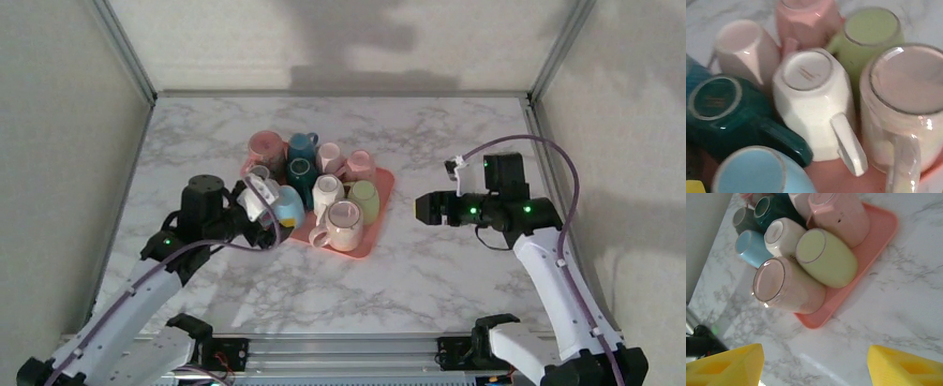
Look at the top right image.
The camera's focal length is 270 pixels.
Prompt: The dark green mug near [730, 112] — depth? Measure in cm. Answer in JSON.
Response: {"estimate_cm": 22.1}

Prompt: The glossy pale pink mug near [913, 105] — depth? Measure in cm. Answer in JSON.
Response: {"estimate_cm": 19.9}

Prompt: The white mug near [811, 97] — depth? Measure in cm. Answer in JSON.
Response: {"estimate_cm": 22.4}

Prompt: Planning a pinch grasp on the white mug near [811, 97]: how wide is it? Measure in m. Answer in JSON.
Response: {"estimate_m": 0.067}

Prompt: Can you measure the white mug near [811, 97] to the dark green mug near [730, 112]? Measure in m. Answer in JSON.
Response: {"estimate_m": 0.069}

